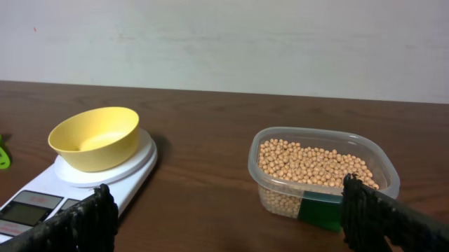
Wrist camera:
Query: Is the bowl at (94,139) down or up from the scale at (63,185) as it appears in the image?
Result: up
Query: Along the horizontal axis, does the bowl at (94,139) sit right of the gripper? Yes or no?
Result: no
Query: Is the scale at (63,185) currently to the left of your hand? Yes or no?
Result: yes
